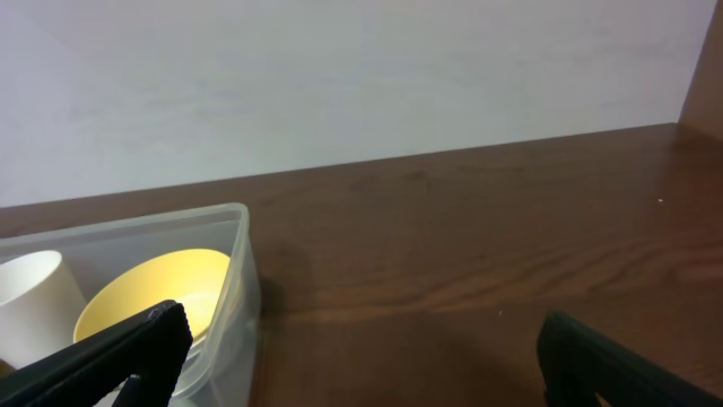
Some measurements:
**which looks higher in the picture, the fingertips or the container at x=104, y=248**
The container at x=104, y=248.

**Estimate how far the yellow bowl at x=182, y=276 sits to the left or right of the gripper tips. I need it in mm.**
Left by 157 mm.

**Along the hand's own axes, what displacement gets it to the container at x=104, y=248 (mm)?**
Left by 228 mm / down by 101 mm / forward by 204 mm.

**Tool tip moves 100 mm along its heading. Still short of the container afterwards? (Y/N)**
Y.

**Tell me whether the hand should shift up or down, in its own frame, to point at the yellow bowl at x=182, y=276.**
Down.

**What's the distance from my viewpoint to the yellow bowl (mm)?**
About 324 mm.

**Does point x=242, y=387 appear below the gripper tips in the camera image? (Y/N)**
Y.

